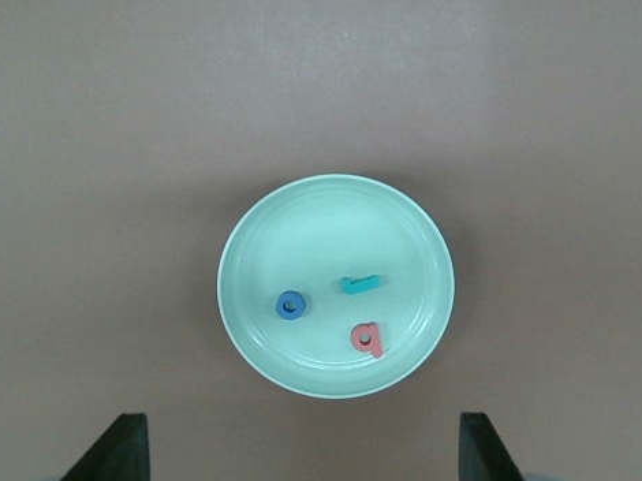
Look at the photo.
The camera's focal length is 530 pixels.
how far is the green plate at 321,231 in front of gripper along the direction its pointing Around 29.3cm to go.
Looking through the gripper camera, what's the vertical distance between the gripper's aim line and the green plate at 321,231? Offset is 3.1cm up.
